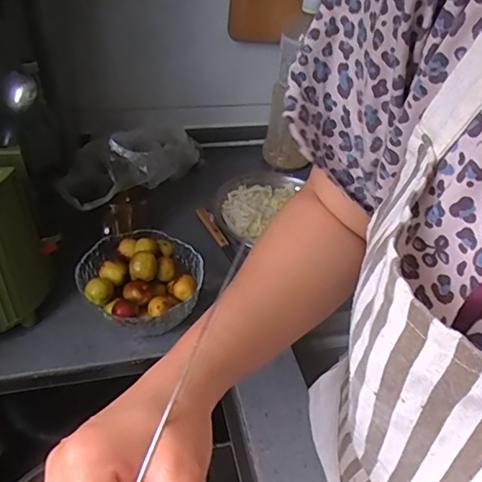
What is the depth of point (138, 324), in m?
0.62
